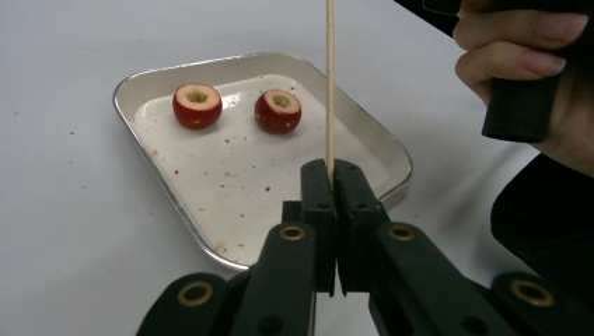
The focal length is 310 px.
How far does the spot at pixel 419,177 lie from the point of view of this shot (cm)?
22.4 cm

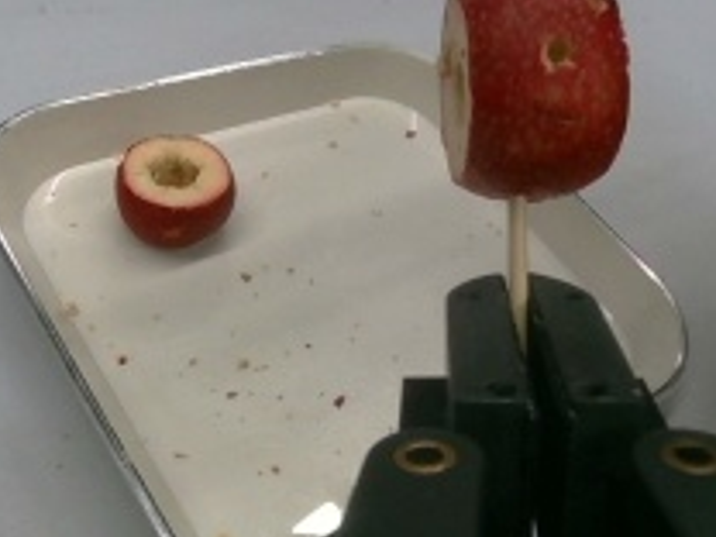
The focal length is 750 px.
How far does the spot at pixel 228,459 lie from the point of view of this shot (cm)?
16.8 cm

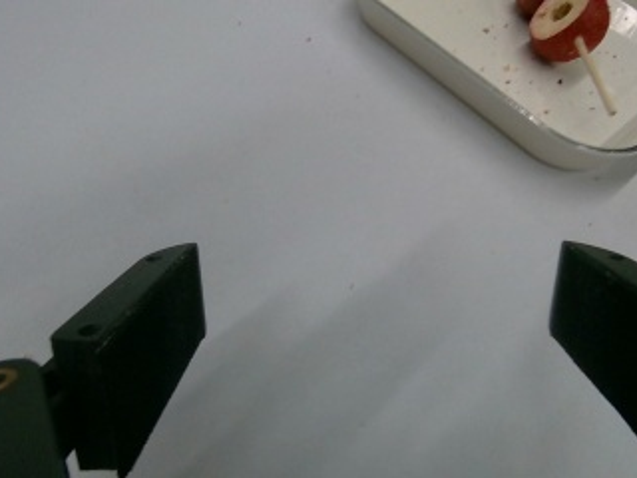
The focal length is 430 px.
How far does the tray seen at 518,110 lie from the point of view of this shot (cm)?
15.4 cm

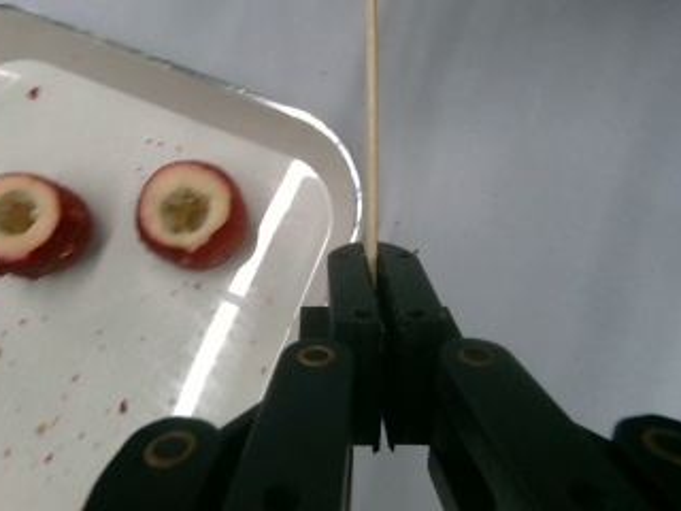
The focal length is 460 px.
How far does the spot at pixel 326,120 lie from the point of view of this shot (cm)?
15.3 cm

